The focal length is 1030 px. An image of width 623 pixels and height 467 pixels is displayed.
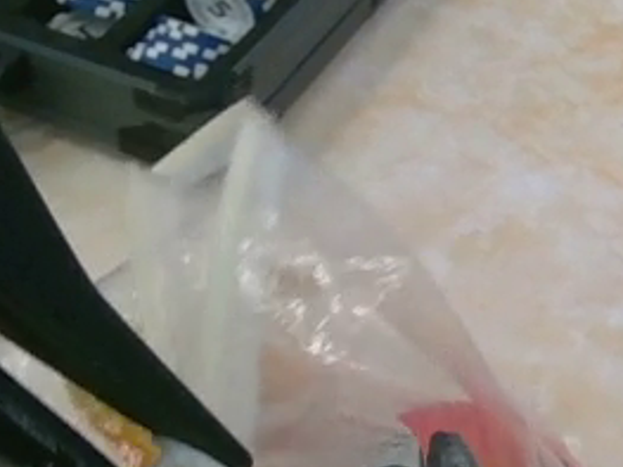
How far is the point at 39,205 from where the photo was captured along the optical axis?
117mm

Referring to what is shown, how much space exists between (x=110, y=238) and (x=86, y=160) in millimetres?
53

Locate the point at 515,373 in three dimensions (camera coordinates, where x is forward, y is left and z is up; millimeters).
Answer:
(399, -81, -56)

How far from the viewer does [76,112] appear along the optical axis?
1.557 ft

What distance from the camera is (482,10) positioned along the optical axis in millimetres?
578

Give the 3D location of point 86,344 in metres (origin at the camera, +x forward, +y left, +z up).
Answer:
(0.123, 0.026, -0.013)

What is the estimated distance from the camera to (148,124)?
0.46 metres

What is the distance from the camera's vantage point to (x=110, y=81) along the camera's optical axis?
450 millimetres

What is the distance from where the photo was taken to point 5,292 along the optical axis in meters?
0.12

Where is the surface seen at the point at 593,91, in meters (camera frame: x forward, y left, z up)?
(0.526, -0.147, 0.074)

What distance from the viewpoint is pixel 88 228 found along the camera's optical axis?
1.504 feet

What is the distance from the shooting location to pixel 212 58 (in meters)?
0.46

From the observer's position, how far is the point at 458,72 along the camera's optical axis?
53.8 cm
